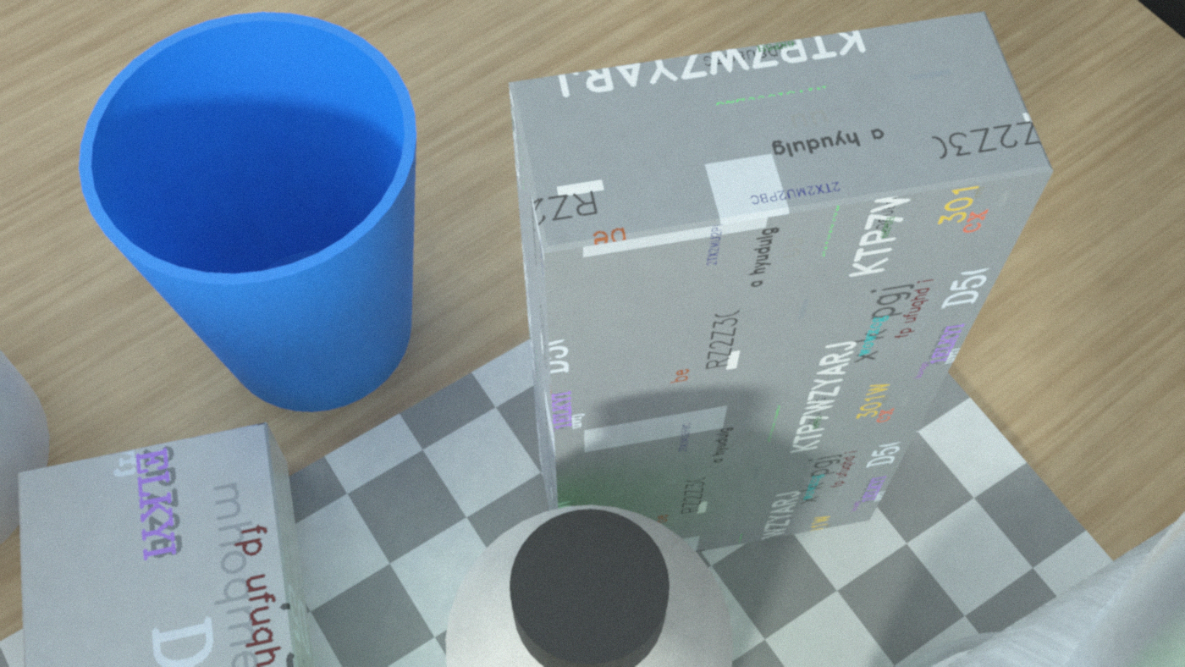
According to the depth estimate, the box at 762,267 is 9.7 inches from the camera.
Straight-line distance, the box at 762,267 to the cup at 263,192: 8.2 inches.
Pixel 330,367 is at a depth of 14.9 inches.
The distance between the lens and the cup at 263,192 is 15.9 inches.
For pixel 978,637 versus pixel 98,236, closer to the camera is pixel 978,637.
